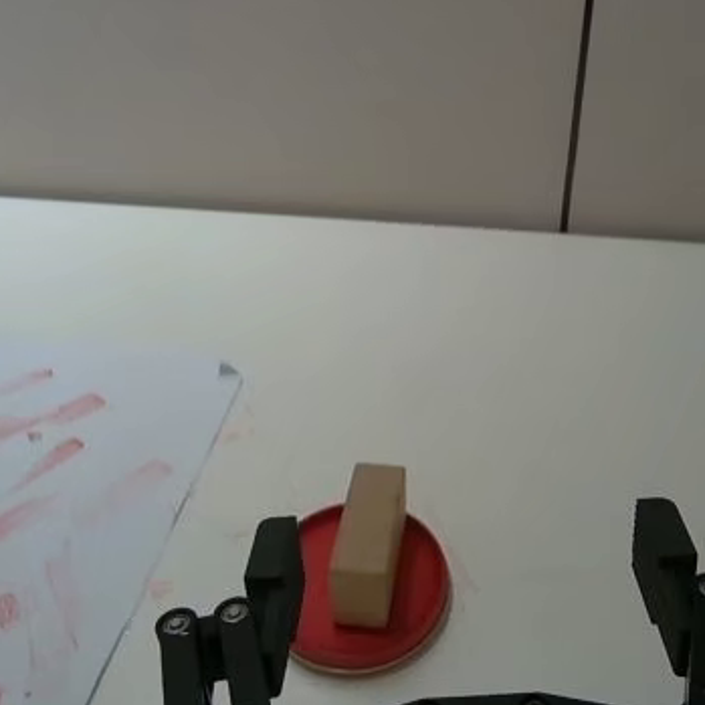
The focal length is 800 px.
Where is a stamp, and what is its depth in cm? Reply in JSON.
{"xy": [370, 542], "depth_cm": 25.6}
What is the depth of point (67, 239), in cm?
45.8
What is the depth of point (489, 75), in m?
0.420
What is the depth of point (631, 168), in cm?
44.6
